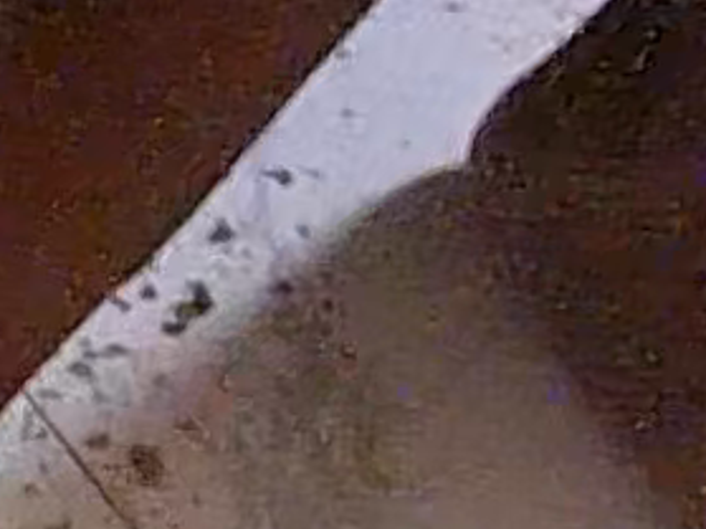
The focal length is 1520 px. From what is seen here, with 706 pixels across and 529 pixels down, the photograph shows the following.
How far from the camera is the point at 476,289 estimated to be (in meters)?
0.469

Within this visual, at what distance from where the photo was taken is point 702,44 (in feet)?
1.404

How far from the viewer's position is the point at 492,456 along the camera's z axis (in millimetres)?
447

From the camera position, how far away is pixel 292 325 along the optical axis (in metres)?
0.478

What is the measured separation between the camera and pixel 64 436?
435 mm

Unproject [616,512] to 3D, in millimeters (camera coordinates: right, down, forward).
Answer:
(71, 69, 441)

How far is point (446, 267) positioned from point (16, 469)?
0.145 meters

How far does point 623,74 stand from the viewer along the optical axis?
17.51 inches

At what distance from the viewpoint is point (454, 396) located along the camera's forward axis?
45.7cm

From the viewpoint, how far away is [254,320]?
1.570 feet

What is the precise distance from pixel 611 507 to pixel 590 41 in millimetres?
132

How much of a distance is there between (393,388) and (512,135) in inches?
3.32

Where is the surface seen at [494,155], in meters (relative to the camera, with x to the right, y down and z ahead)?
(0.042, -0.033, 0.480)

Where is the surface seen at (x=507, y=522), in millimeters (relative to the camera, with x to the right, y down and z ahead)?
(42, 72, 439)

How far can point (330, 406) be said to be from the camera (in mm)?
462
